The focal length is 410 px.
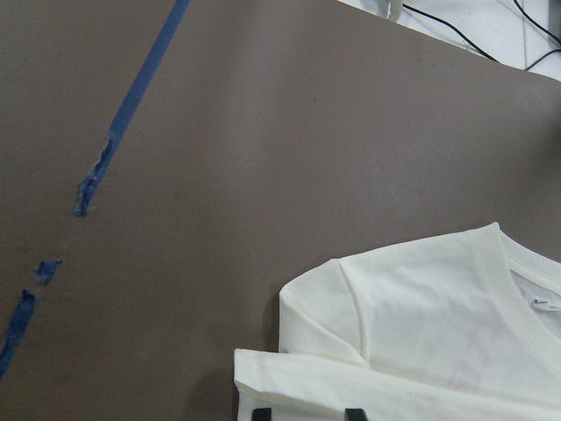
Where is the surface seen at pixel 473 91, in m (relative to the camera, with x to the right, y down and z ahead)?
(0.169, -0.106, 0.357)

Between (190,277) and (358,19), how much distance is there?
0.269 m

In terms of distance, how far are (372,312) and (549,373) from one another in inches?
5.03

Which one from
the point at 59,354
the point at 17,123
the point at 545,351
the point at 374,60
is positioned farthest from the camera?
the point at 374,60

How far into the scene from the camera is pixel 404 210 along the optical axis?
0.961ft

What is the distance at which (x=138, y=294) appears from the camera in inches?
9.04

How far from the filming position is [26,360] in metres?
0.205

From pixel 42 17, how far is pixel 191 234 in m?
0.192

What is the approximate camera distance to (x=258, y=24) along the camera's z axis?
1.081 ft

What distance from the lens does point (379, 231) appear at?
0.923ft

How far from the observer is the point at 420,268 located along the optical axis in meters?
0.277

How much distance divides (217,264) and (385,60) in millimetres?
228

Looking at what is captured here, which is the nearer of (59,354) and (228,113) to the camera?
(59,354)

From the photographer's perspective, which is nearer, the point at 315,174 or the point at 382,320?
the point at 382,320

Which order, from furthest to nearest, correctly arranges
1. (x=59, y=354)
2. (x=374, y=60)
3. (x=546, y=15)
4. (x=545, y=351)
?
(x=546, y=15), (x=374, y=60), (x=545, y=351), (x=59, y=354)

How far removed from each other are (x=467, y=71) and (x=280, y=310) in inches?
10.98

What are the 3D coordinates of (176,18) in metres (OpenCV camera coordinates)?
(-0.080, -0.149, 0.313)

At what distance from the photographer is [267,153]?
285 millimetres

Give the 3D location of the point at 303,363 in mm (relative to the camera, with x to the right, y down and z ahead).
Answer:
(12, 80, 218)

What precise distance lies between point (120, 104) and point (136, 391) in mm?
179

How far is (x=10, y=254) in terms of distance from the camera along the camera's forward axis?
0.222 meters

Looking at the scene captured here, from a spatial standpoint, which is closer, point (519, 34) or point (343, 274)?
point (343, 274)

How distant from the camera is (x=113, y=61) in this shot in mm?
285
